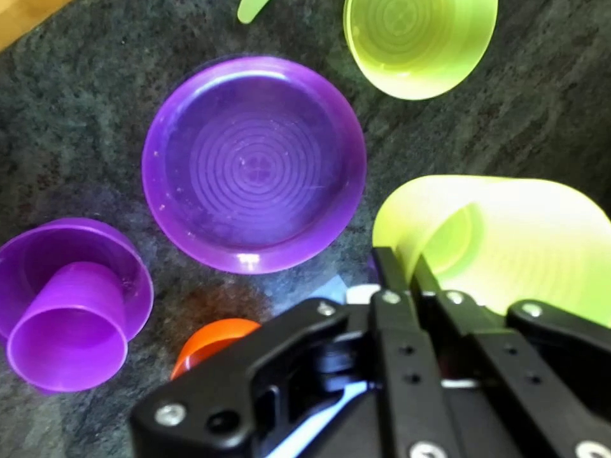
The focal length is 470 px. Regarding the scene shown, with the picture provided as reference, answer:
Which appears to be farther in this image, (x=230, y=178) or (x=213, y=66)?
(x=230, y=178)

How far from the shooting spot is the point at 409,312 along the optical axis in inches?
4.72

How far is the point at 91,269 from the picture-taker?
38.2 centimetres

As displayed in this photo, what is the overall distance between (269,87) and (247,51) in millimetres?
32

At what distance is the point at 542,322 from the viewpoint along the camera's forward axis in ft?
0.37

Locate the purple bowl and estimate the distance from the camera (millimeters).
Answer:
[16,267], 374 millimeters

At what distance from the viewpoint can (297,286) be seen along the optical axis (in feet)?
1.53

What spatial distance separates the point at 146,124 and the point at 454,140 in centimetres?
27.6

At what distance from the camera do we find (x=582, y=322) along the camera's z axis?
114 millimetres

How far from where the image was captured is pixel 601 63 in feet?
1.47

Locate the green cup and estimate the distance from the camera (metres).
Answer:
[541,248], 0.189 metres

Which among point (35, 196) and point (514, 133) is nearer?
point (35, 196)

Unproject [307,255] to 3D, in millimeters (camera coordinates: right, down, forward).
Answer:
(2, 24, 428)

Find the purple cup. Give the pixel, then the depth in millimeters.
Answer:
(70, 346), 382 millimeters

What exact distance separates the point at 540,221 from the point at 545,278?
0.02 m

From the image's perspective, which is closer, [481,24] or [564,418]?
[564,418]

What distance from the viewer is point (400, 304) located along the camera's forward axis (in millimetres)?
124

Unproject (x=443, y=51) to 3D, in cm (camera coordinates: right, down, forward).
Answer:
(11.2, -14.4, 37.8)

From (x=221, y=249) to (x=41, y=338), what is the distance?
0.513ft

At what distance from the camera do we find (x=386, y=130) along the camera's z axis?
42.1 cm
